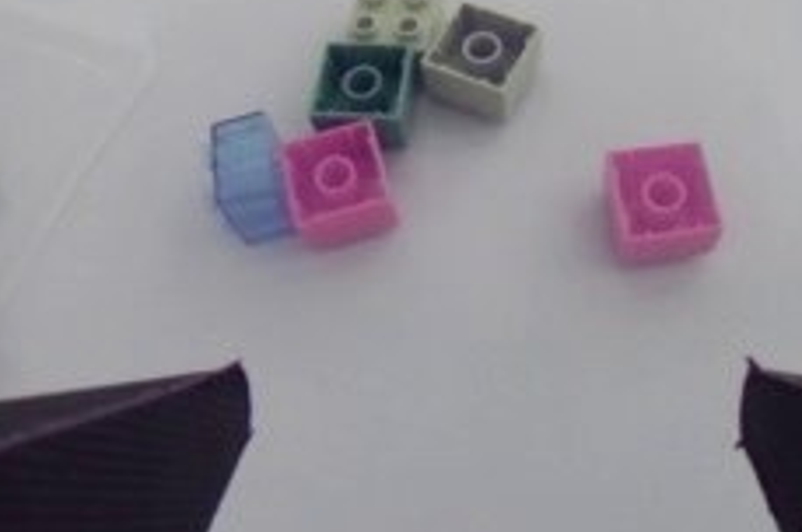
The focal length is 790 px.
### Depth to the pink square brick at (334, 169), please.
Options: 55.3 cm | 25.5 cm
25.5 cm

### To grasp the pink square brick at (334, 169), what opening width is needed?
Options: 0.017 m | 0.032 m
0.032 m

